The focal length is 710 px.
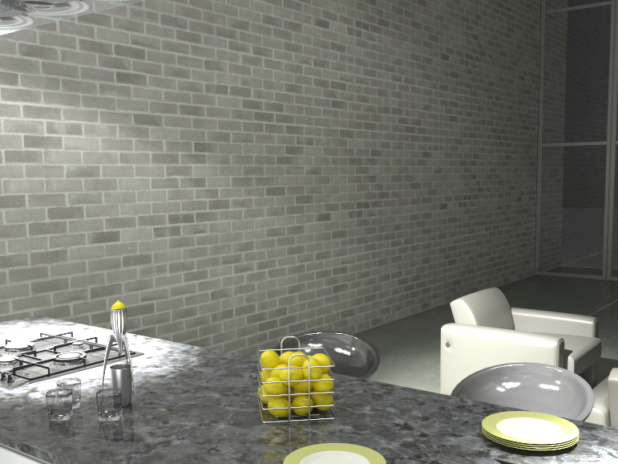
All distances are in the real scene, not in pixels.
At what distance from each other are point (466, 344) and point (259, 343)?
1.87 m

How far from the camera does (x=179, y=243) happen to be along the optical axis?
5215 mm

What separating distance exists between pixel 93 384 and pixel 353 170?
508 cm

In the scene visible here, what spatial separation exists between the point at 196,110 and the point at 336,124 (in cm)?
179

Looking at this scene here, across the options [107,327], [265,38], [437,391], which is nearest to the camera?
[107,327]

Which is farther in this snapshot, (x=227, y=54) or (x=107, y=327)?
(x=227, y=54)

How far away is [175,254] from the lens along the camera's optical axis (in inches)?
204

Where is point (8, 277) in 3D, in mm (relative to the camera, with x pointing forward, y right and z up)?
(4163, -1758, -266)

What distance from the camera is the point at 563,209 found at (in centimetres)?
1080

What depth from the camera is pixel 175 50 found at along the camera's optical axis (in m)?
5.12

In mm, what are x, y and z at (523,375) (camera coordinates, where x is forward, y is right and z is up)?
(2486, 754, -504)

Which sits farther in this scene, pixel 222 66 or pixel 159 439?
pixel 222 66

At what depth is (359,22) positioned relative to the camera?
6961 mm

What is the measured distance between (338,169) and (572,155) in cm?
537

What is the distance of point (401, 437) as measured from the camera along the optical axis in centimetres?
166

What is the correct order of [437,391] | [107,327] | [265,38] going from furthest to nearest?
[265,38] > [437,391] > [107,327]

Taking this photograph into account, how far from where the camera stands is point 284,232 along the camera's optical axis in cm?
618

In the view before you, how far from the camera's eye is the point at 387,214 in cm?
753

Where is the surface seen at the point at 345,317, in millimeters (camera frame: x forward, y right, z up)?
(6968, 355, -841)

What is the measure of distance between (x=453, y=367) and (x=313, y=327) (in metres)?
1.89

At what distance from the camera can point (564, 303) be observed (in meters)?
8.64

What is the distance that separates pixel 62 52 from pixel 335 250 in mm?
3237
